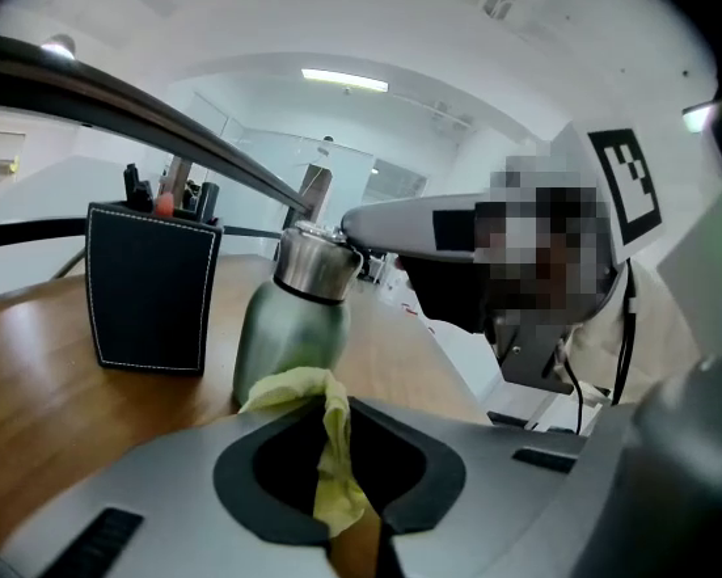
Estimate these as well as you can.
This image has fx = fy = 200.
I'm trying to figure out if point (426,349) or point (371,133) is closer to the camera. Which? Point (426,349).
Using depth, how far is point (233,241) from point (371,133)? Around 306.7 cm.
What depth does the camera see point (452,133) at? It's 271.2 cm away.
Range to point (397,347)? Somewhere near 36.7 cm.
